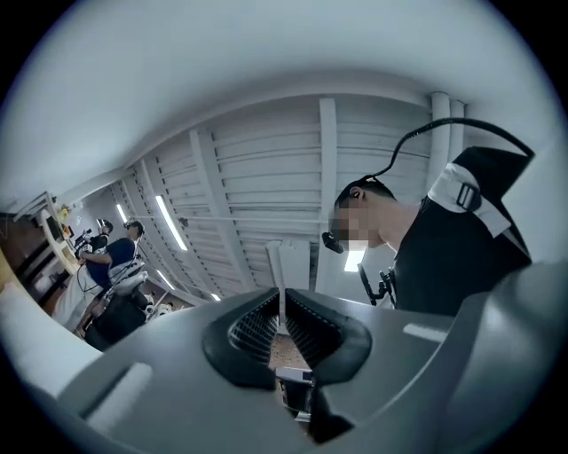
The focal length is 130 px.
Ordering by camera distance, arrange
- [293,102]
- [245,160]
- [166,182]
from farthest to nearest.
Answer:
[166,182]
[245,160]
[293,102]

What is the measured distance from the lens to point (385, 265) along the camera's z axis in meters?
2.28

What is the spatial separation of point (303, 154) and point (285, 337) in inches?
203.04

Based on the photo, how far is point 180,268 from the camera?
14.289 ft

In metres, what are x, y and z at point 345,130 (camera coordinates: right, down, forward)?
(0.787, -1.188, 1.395)

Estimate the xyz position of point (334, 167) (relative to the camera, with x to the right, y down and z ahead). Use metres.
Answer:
(0.587, -0.666, 1.420)

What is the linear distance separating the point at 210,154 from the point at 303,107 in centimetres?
148.2

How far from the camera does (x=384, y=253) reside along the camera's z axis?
2146 mm

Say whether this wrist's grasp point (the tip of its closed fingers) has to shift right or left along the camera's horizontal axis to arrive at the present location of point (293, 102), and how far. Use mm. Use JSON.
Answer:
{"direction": "right", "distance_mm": 102}

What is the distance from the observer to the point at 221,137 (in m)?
1.73

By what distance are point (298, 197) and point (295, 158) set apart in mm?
571

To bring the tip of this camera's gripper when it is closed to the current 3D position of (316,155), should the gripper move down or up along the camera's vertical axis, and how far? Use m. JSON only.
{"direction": "up", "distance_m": 0.970}

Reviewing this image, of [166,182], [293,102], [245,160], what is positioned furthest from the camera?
[166,182]

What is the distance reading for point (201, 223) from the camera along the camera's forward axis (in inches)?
108.54

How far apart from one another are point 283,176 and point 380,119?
60.14 inches

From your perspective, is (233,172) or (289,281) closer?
(233,172)

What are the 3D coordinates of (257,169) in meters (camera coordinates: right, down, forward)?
(-0.381, -0.823, 1.899)

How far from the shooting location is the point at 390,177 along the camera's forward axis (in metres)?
1.53

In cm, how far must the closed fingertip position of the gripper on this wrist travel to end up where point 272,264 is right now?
238.0

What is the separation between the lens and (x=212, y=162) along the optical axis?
1.82m

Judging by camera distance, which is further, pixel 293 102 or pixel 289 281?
pixel 289 281

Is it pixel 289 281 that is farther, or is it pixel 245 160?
pixel 289 281

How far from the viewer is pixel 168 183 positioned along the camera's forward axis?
2.40m

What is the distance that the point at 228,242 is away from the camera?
7.772ft

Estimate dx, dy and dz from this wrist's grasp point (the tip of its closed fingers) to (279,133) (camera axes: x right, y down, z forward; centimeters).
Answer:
(-6.3, -126.6, 146.3)

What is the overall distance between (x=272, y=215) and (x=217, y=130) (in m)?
1.63

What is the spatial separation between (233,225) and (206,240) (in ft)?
3.87
